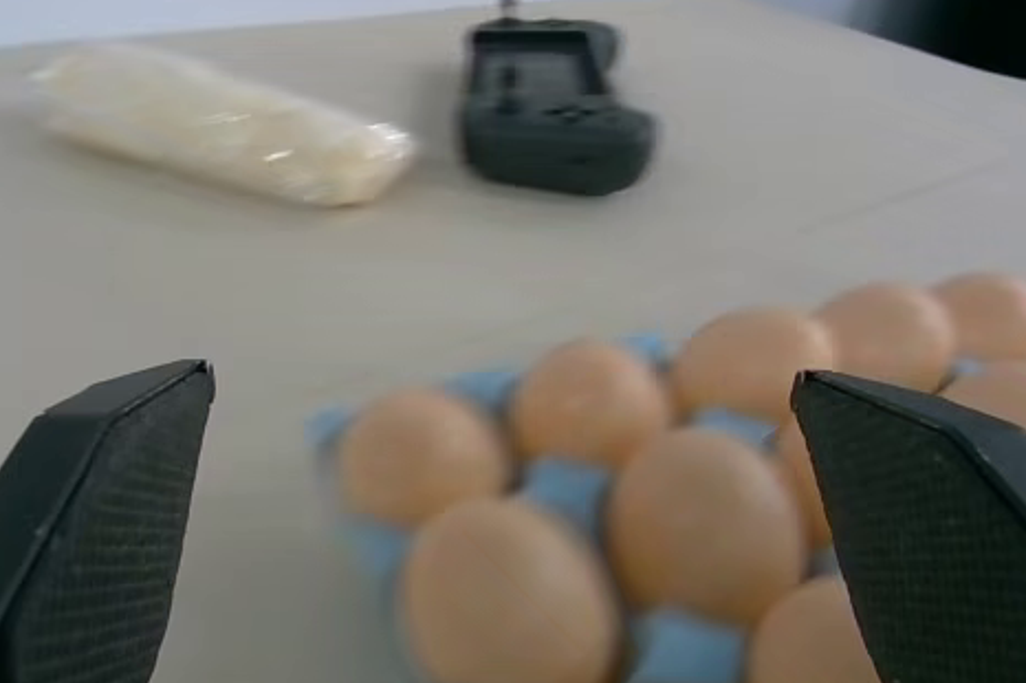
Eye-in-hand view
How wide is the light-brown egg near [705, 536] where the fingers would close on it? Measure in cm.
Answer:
3.9 centimeters
